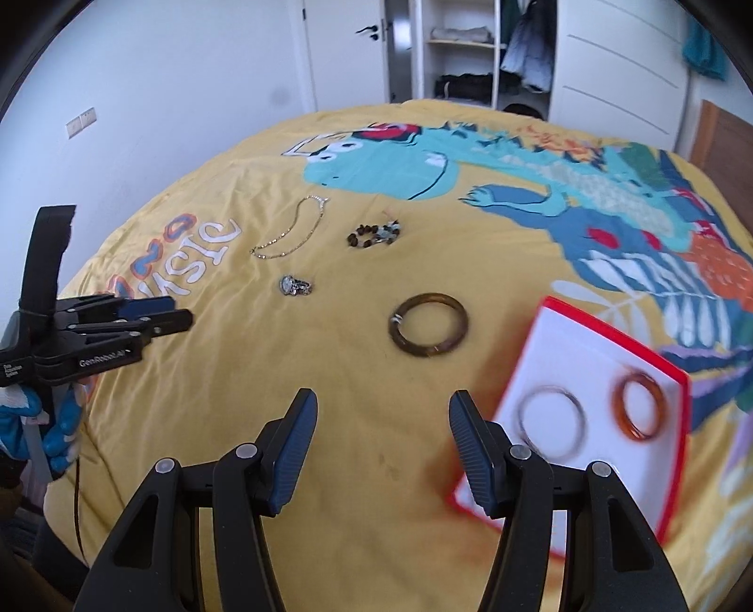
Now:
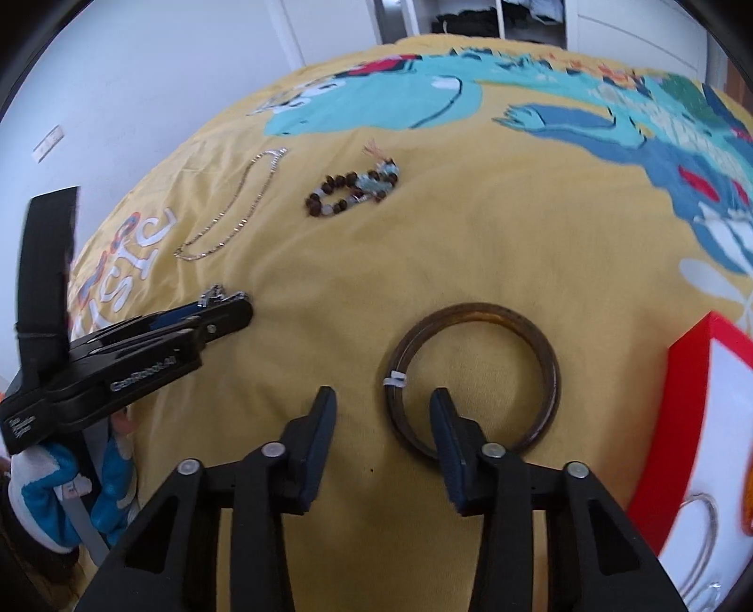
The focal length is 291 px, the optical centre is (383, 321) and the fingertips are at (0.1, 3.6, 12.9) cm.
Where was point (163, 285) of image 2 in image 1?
[241, 270]
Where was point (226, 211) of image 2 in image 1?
[288, 232]
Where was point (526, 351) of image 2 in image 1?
[453, 313]
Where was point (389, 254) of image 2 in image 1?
[394, 270]
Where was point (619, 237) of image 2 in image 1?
[512, 268]
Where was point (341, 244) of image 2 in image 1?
[367, 261]
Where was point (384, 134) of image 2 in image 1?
[392, 201]
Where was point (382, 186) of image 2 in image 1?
[391, 235]
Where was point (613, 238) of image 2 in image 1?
[509, 269]
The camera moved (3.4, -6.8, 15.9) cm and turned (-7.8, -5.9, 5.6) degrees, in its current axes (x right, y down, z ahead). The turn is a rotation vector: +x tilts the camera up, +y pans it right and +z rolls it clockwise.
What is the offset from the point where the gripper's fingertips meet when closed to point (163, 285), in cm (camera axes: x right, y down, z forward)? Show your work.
Same point in image 1: (241, 270)
Lens distortion: too large to triangulate
Depth ≈ 20.3 cm
Right of the camera ≈ -19.6 cm
Down from the camera ≈ -3.2 cm
Offset = (right, down, depth) − fingertips = (-19.6, -3.2, 20.3) − (0.1, 3.6, 12.9) = (-19.7, -6.8, 7.4) cm
Is that point where the fingertips would close? no
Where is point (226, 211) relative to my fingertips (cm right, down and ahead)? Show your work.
Same point in image 1: (288, 232)
Lens distortion: too large to triangulate
Depth ≈ 23.1 cm
Right of the camera ≈ -14.8 cm
Down from the camera ≈ -10.3 cm
Offset = (right, down, depth) − fingertips = (-14.8, -10.3, 23.1) − (0.1, 3.6, 12.9) = (-14.9, -13.9, 10.2) cm
Is that point where the fingertips would close? no
